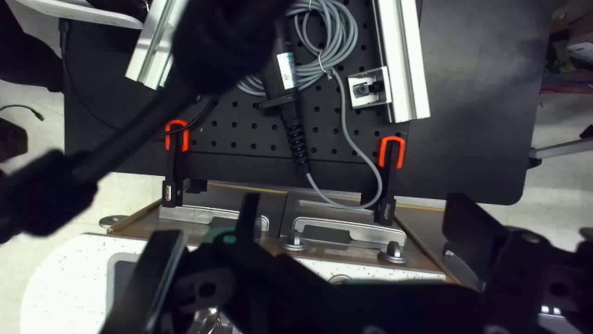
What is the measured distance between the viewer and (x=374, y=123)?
0.424 metres

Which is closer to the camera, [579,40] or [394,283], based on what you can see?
[394,283]

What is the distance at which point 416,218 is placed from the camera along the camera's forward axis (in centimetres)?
99.5

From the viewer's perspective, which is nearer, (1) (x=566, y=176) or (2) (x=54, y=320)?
(2) (x=54, y=320)

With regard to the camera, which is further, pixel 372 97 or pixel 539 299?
pixel 372 97

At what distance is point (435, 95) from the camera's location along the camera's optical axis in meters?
0.428

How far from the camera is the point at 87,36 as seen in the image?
0.437 metres

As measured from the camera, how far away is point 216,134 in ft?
1.447

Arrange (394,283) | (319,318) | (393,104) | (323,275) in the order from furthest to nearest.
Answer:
(323,275)
(393,104)
(394,283)
(319,318)

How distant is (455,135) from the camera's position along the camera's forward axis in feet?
1.424

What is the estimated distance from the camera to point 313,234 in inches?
29.00

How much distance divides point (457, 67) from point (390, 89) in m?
0.106

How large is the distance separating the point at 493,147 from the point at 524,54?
11.7 cm

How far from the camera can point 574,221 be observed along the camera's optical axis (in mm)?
1252

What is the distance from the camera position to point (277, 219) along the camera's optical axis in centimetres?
80.1

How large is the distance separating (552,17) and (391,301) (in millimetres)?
490

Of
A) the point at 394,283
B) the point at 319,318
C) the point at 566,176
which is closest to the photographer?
the point at 319,318

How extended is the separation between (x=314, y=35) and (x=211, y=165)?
21.1 centimetres

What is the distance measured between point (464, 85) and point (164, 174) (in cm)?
40.9

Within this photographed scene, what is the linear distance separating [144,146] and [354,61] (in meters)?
0.300

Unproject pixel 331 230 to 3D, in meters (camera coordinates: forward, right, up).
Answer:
(0.767, 0.079, -0.142)

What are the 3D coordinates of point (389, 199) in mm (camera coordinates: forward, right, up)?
(410, 112, -38)

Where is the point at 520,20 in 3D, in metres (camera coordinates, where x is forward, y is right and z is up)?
(0.410, 0.270, 0.177)
